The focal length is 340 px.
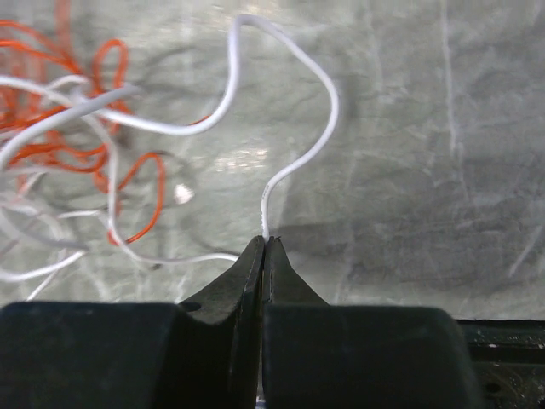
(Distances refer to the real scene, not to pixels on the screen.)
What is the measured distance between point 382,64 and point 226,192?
8.3 centimetres

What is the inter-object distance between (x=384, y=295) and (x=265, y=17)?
12.8 centimetres

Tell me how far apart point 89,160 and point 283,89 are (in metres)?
0.105

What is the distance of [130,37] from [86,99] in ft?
0.111

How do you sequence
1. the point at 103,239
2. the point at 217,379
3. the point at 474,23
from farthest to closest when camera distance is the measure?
the point at 103,239
the point at 474,23
the point at 217,379

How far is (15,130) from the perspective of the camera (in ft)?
0.529

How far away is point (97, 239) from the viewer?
0.186 m

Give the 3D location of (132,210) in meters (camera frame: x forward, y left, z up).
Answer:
(0.171, 0.076, -0.004)

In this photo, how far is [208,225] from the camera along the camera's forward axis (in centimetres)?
16.3

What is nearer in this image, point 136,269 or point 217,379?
point 217,379

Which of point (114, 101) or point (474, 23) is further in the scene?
point (114, 101)

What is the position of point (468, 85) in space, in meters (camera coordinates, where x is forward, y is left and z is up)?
(0.114, -0.065, 0.040)

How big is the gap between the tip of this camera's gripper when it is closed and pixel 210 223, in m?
0.032

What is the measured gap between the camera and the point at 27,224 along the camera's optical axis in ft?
0.625

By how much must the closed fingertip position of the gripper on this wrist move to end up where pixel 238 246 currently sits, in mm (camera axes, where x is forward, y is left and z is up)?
(15, 15, -3)

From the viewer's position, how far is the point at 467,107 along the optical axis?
117 mm

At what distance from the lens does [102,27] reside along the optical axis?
0.137m

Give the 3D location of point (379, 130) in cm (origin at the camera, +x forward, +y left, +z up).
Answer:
(12.7, -3.8, 2.7)

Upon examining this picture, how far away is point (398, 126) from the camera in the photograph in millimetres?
125

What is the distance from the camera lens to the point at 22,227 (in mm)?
192

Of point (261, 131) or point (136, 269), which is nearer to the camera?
point (261, 131)

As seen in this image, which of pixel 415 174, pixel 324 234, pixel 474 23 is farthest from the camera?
pixel 324 234

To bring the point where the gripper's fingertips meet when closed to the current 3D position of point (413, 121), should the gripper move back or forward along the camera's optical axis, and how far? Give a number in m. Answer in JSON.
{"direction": "back", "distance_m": 0.026}

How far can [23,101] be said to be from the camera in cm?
15.9

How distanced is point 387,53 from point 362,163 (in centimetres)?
4.1

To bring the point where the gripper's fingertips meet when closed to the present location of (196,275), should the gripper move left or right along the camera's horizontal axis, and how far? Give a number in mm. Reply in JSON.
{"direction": "left", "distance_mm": 39}

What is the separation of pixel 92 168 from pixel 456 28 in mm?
167
